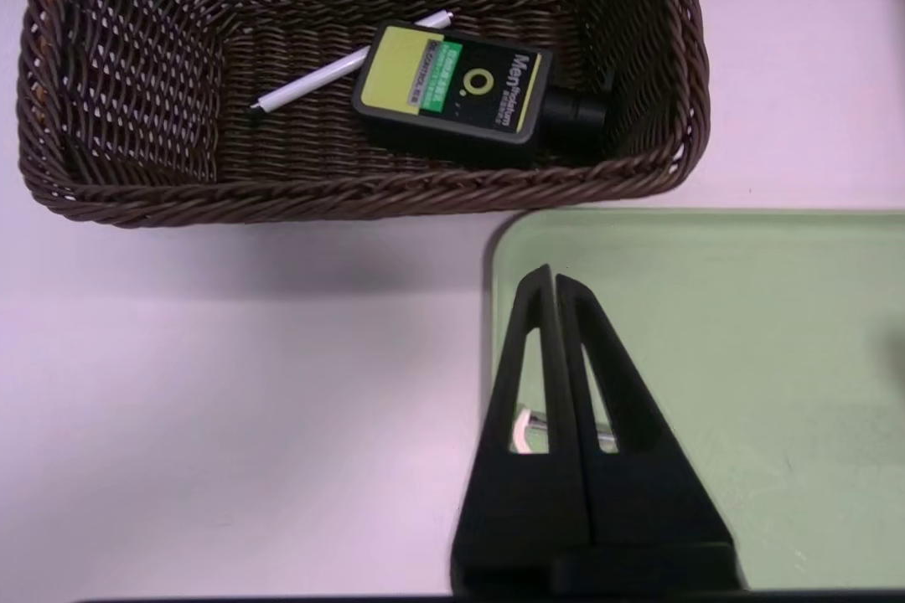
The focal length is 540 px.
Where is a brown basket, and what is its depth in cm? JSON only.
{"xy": [354, 189], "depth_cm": 21.9}
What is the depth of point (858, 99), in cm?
34.1
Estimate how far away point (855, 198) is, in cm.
32.3
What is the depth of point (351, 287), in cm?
31.9
